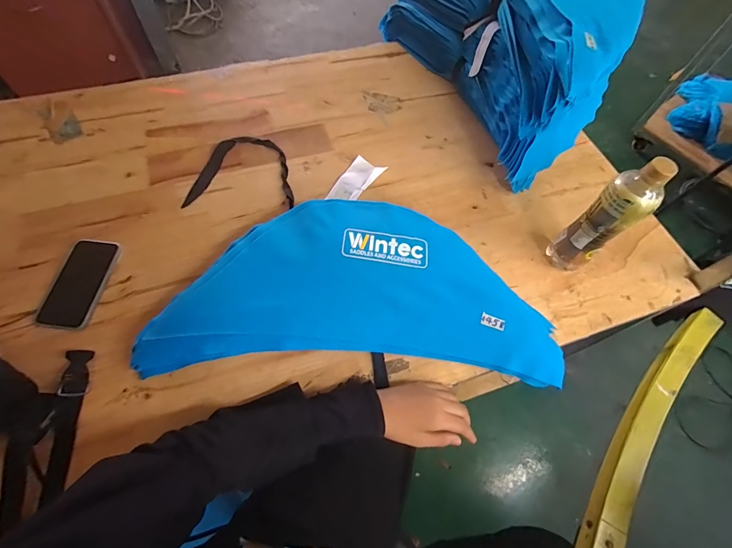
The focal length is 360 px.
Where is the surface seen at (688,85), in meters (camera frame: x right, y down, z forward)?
(1.759, -1.030, 1.938)

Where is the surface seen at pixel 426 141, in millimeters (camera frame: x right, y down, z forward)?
(124, -272, 730)

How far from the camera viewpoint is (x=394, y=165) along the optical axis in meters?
0.691

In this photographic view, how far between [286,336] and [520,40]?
0.608 meters

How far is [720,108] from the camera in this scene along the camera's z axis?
172.2cm

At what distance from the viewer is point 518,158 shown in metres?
0.599

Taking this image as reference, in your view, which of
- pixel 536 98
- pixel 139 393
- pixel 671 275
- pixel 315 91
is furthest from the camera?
pixel 315 91

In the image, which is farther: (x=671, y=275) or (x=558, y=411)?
(x=558, y=411)

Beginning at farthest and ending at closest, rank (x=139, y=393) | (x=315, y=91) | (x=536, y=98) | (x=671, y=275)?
1. (x=315, y=91)
2. (x=671, y=275)
3. (x=536, y=98)
4. (x=139, y=393)

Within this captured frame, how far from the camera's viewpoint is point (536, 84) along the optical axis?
556mm

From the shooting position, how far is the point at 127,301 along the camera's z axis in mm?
540

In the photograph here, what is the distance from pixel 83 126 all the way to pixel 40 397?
51.7 cm

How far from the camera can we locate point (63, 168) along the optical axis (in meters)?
0.646

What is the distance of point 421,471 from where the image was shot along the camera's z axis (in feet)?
3.821

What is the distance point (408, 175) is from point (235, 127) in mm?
365

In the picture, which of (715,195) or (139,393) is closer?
(139,393)

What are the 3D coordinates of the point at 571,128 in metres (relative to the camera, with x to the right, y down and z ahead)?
(0.341, -0.242, 0.590)

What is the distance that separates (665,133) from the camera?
177.8 centimetres

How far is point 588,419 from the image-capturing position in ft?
4.052

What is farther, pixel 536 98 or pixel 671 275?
pixel 671 275

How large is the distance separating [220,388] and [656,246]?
763 millimetres

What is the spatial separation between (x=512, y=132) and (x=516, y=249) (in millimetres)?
201

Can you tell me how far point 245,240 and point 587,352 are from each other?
4.453 ft
